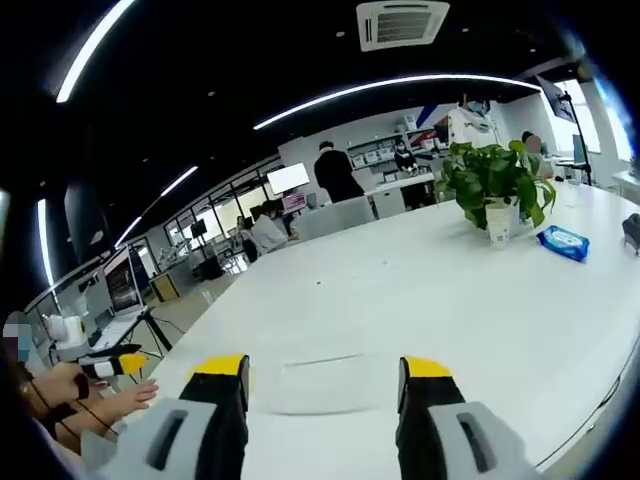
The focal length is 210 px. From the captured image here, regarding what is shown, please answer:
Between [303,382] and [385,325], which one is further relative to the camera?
[385,325]

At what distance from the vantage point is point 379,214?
2.693 m

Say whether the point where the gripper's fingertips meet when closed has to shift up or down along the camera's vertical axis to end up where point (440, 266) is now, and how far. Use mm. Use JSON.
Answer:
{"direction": "up", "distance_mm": 32}

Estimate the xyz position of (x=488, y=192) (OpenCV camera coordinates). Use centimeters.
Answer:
(43.4, -16.9, 40.0)

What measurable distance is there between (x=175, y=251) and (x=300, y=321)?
5216 millimetres

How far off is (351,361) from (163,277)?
4916 mm

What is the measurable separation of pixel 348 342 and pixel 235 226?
5.375 metres

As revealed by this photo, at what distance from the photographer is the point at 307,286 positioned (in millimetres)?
655

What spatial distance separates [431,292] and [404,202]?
9.324ft

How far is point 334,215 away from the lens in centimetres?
120.8

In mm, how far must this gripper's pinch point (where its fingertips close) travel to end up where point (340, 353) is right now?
242

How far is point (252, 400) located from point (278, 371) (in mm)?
77

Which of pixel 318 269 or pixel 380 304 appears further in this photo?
pixel 318 269

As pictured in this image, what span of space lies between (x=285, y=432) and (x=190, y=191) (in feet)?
20.238

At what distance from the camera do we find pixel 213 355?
441mm

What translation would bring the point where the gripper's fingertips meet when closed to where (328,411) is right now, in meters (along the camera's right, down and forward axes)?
(-0.002, 0.157, 0.106)

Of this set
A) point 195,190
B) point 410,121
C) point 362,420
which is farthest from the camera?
point 195,190

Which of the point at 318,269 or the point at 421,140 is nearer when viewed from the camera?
the point at 318,269

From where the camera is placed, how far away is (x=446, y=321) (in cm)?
30.7

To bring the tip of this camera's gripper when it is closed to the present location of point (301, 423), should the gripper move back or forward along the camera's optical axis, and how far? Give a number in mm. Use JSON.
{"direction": "forward", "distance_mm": 96}

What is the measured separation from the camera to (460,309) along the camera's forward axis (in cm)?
31.5

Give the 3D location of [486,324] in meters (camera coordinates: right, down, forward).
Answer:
(0.270, 0.110, 0.253)

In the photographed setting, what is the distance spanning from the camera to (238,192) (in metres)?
5.064

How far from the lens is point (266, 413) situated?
25.3 cm

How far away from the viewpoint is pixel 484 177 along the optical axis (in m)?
0.397

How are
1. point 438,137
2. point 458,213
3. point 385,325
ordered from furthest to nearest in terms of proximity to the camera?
point 438,137
point 458,213
point 385,325

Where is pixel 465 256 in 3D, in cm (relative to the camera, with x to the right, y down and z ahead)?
(38.3, -0.2, 46.5)
